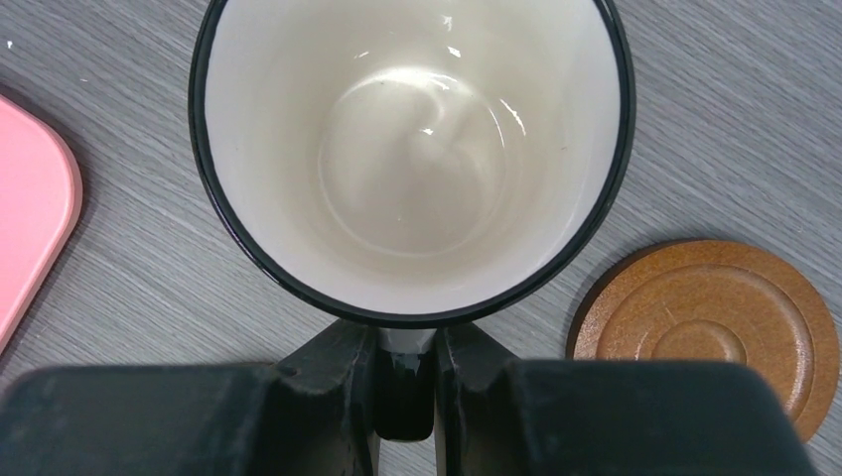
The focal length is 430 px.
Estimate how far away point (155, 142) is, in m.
0.19
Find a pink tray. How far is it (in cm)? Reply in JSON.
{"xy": [39, 171], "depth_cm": 19.2}
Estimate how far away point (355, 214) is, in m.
0.14
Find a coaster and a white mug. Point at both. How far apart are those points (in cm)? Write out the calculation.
Coaster: at (706, 299), depth ≈ 18.1 cm
White mug: at (413, 126), depth ≈ 14.0 cm
Gap across the image ≈ 13.9 cm
Depth gap = 18.1 - 14.0 = 4.1 cm
Straight-line distance = sqrt(gap across the image^2 + depth gap^2) = sqrt(13.9^2 + 4.1^2) = 14.5 cm
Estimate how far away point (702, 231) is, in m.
0.19
